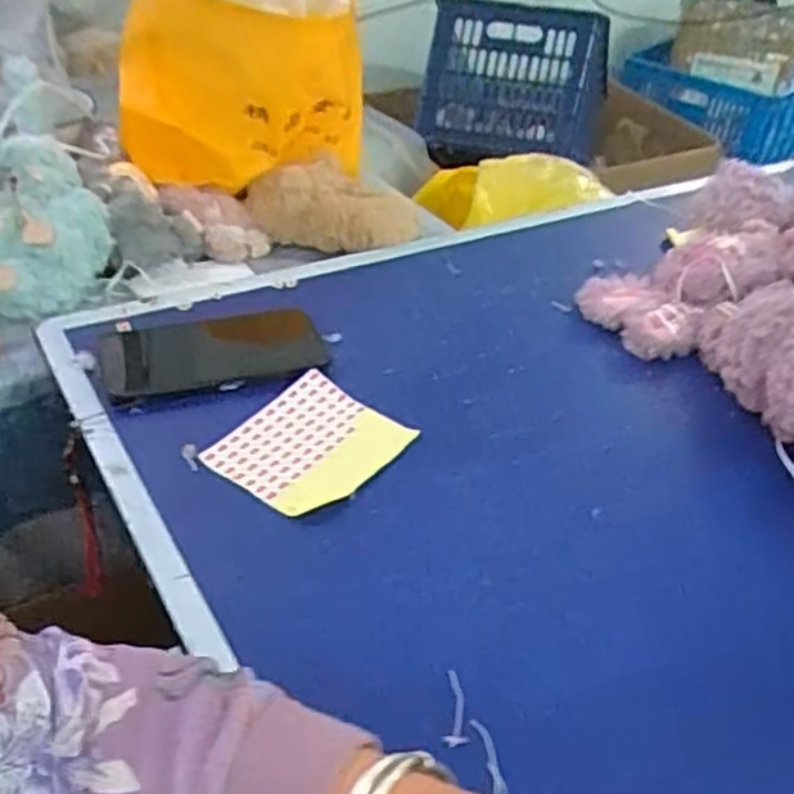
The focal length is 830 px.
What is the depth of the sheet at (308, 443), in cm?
57.2
